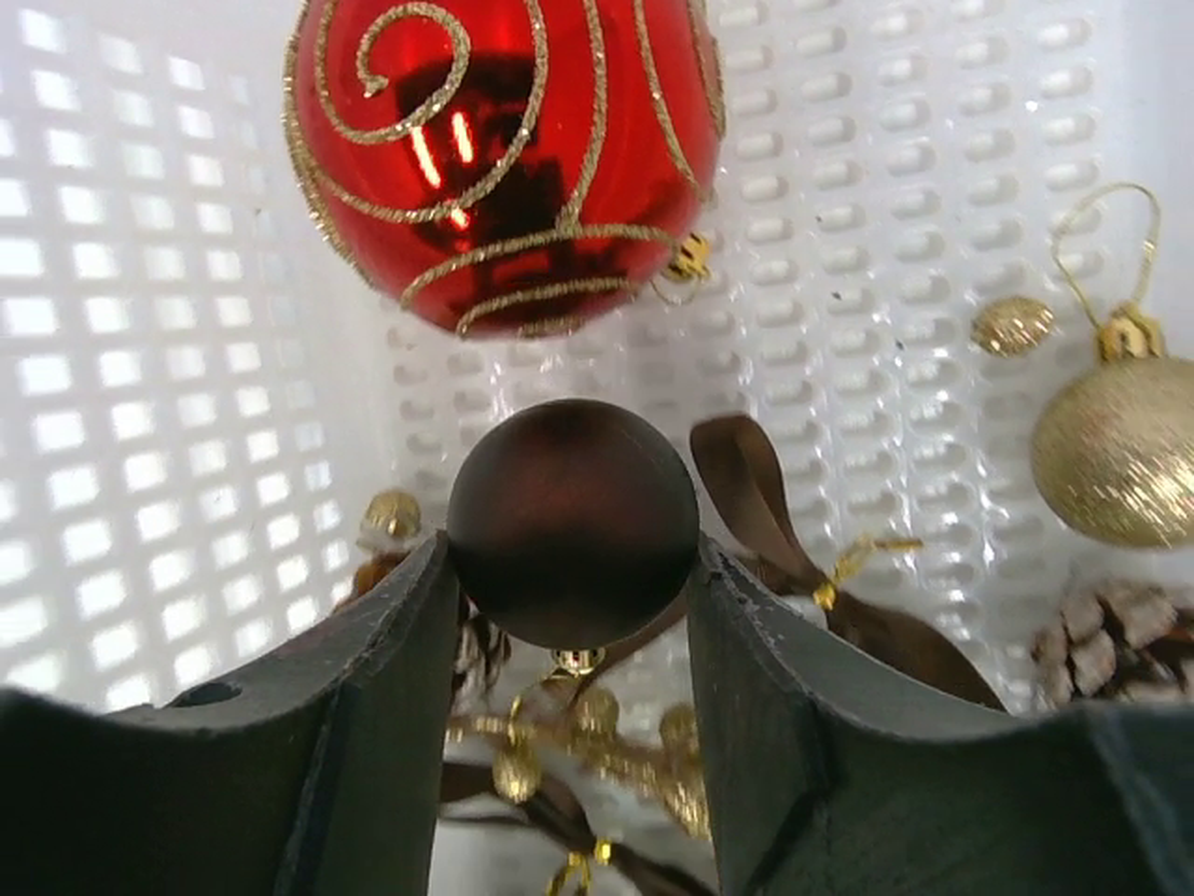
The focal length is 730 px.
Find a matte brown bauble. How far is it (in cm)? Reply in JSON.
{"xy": [573, 523], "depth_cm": 12.2}
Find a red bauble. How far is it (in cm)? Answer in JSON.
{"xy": [508, 157], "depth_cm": 10.7}
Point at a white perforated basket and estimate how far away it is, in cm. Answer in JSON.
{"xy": [213, 396], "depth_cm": 16.1}
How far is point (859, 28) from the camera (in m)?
0.163
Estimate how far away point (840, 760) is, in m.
0.059
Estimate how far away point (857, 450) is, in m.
0.177
